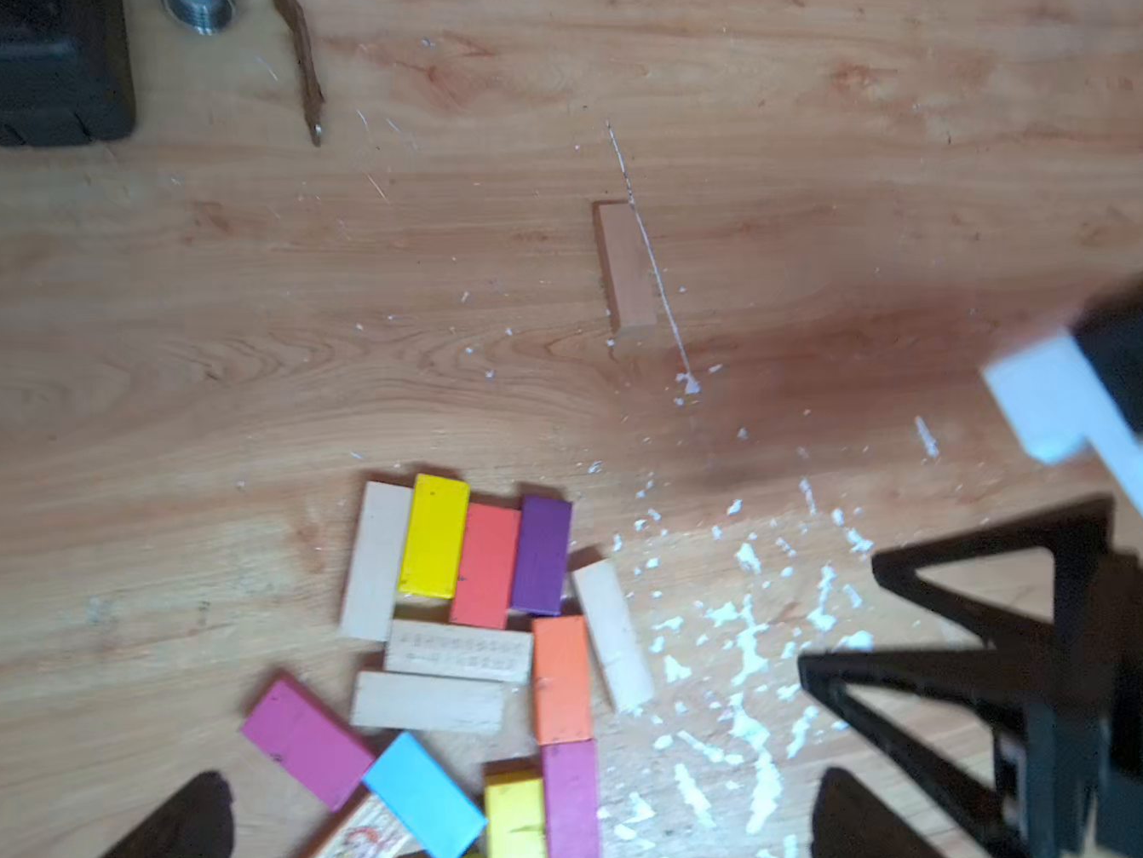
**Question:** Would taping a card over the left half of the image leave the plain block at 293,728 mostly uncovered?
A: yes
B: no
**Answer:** B: no

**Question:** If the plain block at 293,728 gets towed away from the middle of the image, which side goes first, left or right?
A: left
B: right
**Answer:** A: left

